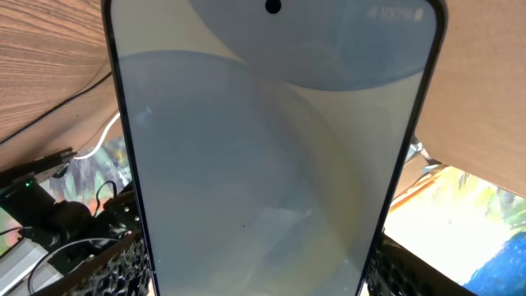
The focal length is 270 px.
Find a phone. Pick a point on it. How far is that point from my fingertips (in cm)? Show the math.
Where the fingertips would meet: pixel (261, 242), depth ≈ 9.5 cm
Phone: pixel (271, 86), depth ≈ 6.7 cm
Ahead = object depth - fingertip depth = 6.7 - 9.5 = -2.8 cm
Right of the fingertips ≈ 0.3 cm
Down from the fingertips ≈ -4.9 cm
Straight-line distance = sqrt(ahead^2 + right^2 + down^2) = sqrt((-2.8)^2 + 0.3^2 + (-4.9)^2) = 5.7 cm
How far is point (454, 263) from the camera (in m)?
1.126
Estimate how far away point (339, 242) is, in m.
0.084
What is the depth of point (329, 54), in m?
0.063
